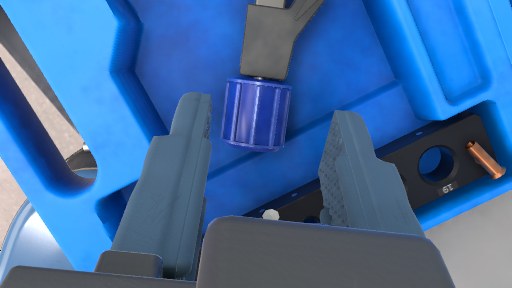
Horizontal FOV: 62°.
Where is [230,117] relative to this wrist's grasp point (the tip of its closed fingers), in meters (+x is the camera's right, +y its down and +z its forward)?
(-0.017, -0.010, 0.054)

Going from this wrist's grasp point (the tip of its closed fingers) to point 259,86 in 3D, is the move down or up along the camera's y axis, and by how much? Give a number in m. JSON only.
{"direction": "up", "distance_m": 0.024}

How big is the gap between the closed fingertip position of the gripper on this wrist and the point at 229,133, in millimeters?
58

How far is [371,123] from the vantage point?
0.238 meters

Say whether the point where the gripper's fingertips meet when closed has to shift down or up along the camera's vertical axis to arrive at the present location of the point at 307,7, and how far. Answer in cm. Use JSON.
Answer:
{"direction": "up", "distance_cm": 6.2}

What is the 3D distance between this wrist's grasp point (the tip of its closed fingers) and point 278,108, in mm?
54

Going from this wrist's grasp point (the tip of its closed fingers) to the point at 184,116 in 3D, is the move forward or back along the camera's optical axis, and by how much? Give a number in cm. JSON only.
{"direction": "back", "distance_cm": 2.5}

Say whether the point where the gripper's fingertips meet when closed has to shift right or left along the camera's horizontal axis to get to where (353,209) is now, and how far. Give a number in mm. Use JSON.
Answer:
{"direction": "right", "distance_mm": 21}

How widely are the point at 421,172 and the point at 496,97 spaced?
0.185 feet

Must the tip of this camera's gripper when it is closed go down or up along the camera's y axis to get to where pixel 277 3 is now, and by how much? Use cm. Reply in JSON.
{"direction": "up", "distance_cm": 6.4}

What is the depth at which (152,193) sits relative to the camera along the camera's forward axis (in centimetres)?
10.3

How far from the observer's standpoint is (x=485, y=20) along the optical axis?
0.205 metres

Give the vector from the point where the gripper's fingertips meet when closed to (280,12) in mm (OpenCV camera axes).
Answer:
(7, -59, 47)

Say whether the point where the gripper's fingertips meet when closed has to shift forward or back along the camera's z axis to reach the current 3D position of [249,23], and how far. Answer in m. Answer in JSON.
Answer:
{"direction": "forward", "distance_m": 0.047}

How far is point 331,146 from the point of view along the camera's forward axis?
0.149m

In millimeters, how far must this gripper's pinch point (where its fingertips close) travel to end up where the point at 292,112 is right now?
85

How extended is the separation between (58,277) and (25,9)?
16.7cm

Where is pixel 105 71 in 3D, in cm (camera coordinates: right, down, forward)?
(-7.1, -3.4, 20.2)

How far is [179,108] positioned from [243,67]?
0.253 ft

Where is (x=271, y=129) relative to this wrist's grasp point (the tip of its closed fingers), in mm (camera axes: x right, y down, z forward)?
(3, -3, 50)
